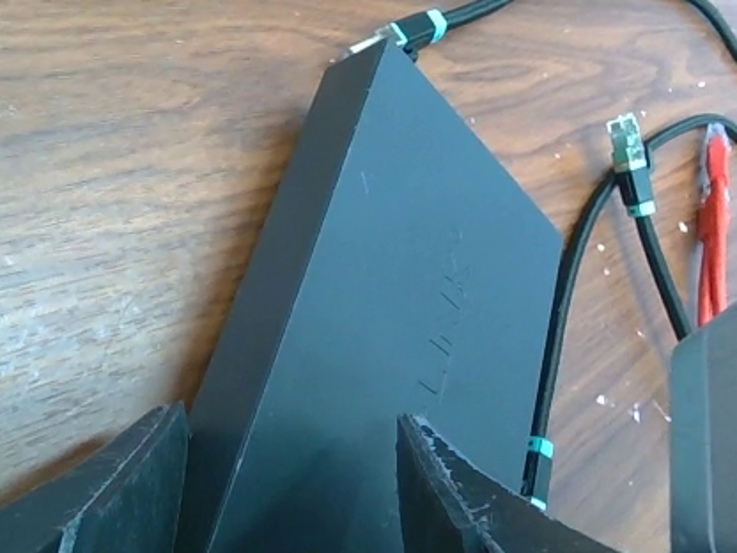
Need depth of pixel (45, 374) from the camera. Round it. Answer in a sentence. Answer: Seen from the camera, pixel (45, 374) lies at a depth of 6 inches.
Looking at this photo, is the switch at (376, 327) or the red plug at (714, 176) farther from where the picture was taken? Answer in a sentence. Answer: Ranking the switch at (376, 327) and the red plug at (714, 176) by depth, the farther comes out as the red plug.
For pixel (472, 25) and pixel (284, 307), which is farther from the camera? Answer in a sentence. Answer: As for pixel (472, 25) and pixel (284, 307), the farther away is pixel (472, 25).
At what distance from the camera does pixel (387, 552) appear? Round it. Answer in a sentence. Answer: Seen from the camera, pixel (387, 552) lies at a depth of 6 inches.
